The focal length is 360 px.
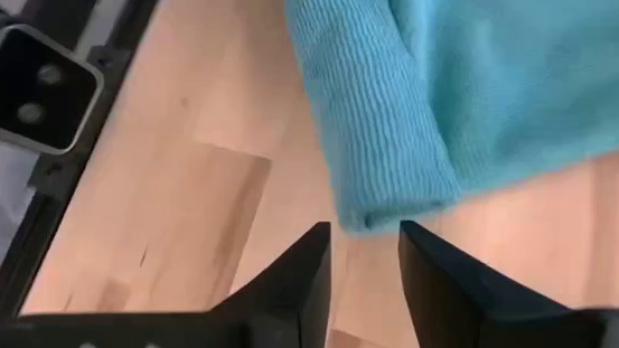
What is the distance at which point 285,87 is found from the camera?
0.562 ft

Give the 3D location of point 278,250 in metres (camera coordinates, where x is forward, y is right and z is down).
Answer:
(0.151, -0.013, 0.032)

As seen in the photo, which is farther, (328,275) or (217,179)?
(217,179)

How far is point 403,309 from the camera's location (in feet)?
0.43

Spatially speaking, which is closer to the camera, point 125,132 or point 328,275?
point 328,275

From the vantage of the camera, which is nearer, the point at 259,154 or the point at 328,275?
the point at 328,275

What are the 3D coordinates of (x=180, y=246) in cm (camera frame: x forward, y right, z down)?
(16.4, -5.7, 3.2)

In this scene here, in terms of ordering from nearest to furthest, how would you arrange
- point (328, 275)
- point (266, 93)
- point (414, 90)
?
point (328, 275) < point (414, 90) < point (266, 93)

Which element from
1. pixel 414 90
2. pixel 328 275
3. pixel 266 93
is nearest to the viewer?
pixel 328 275

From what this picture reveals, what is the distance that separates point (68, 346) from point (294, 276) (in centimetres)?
4.0

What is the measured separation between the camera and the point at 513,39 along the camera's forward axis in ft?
0.49

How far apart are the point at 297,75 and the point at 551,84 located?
10.9 centimetres

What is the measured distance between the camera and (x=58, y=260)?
0.18 metres

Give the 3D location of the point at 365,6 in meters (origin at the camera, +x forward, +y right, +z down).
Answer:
(0.141, 0.022, -0.066)

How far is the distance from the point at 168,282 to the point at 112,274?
29 millimetres

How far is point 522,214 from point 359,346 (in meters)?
0.08

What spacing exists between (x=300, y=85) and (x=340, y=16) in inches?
1.54

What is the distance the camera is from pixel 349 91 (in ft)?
0.44

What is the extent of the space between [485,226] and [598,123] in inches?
2.27

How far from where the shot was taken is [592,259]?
12.1cm

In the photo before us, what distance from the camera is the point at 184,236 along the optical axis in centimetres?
16.5

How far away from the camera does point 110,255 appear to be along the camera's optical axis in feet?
0.56

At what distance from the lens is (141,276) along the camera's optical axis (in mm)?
164
